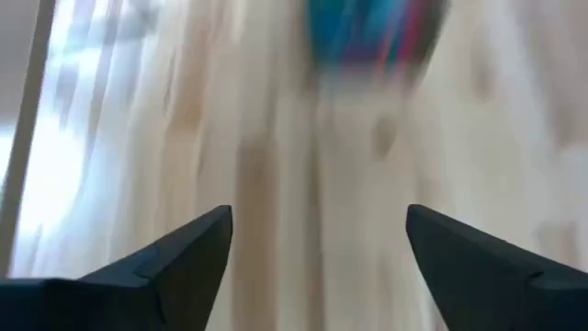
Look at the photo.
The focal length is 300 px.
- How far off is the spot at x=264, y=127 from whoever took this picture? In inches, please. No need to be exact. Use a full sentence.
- In camera coordinates, the spot at x=264, y=127 has a depth of 13 in.
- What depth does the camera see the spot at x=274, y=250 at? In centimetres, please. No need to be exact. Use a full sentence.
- Relative to the camera, the spot at x=274, y=250 sits at a depth of 28 cm.
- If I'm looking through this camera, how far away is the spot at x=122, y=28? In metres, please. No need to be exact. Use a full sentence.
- In camera coordinates, the spot at x=122, y=28 has a depth of 0.40 m.
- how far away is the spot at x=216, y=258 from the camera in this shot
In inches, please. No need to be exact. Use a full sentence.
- The camera is separated from the spot at x=216, y=258 by 4 in.
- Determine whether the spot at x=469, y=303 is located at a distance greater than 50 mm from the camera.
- Yes.
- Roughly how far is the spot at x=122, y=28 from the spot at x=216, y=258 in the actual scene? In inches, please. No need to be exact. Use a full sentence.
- The distance of the spot at x=122, y=28 from the spot at x=216, y=258 is about 17 in.
